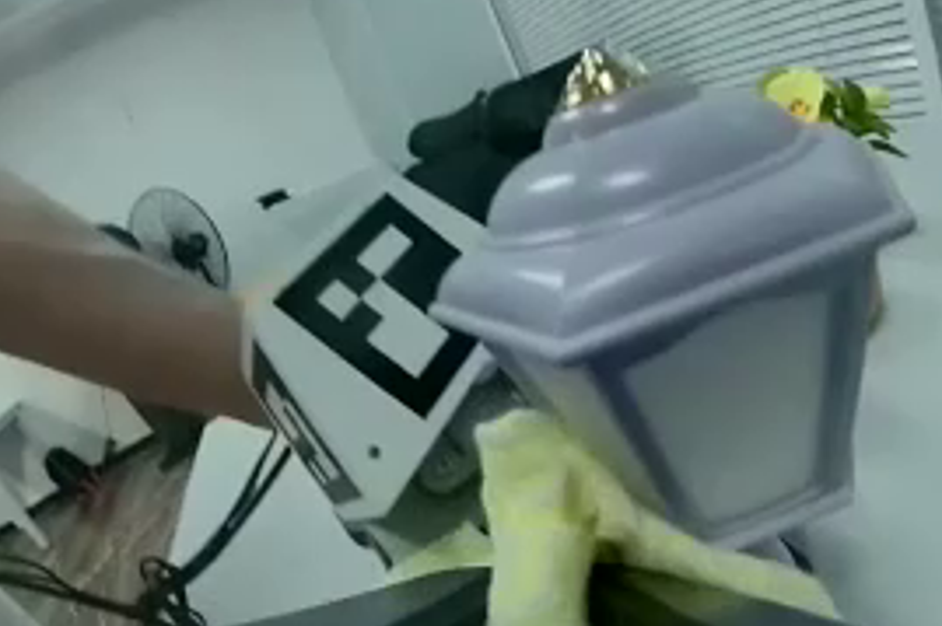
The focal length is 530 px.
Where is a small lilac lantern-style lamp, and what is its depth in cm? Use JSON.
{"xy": [667, 278], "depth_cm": 6.0}
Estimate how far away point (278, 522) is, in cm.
35.8
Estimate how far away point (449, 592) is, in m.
0.089
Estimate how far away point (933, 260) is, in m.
0.337
